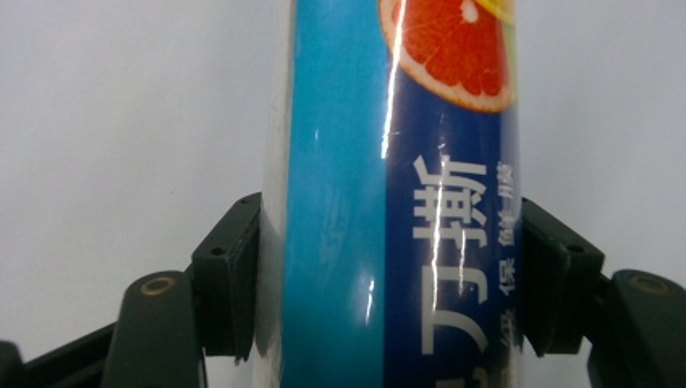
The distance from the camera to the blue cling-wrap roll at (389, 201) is 6cm.
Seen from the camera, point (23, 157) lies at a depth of 14cm.
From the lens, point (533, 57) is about 13cm away.
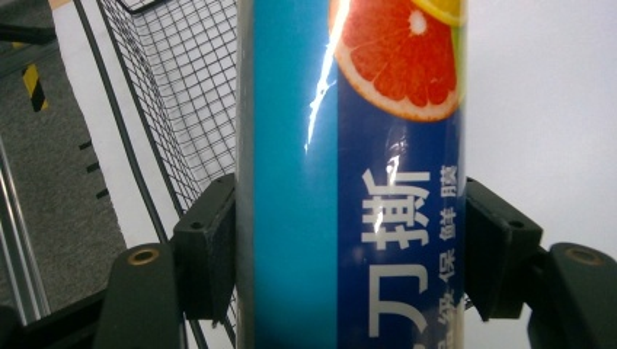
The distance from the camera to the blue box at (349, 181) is 6cm.
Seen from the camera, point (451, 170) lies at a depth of 7cm.
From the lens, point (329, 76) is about 6cm away.
